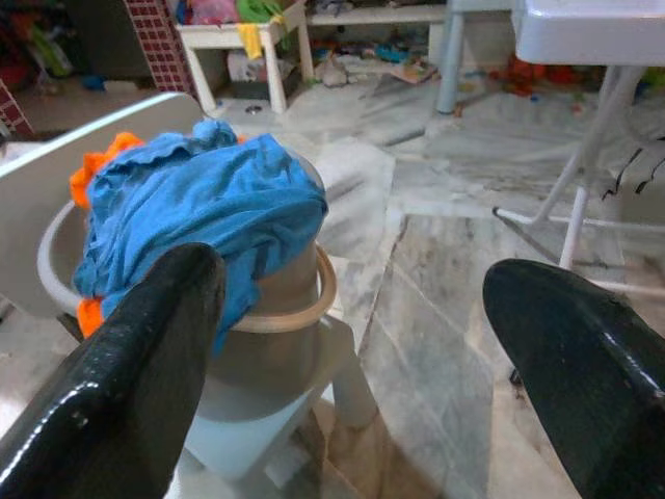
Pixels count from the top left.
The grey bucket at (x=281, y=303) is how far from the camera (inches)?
17.7 in
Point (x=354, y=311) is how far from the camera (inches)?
43.6 in
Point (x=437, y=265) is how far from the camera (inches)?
47.3 in
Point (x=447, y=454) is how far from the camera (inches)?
32.7 in
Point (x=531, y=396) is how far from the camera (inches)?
3.4 in
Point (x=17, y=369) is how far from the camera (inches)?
41.6 in
